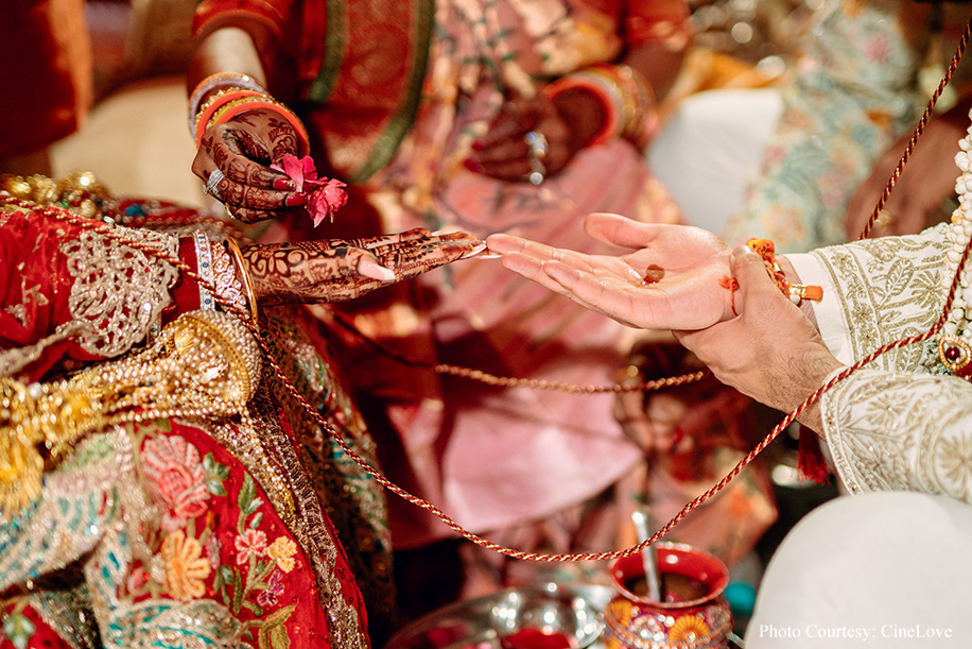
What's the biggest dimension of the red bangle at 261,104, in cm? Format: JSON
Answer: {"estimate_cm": 7}
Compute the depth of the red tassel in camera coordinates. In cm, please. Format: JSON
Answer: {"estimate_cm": 86}
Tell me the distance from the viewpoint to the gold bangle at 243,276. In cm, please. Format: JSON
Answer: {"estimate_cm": 77}
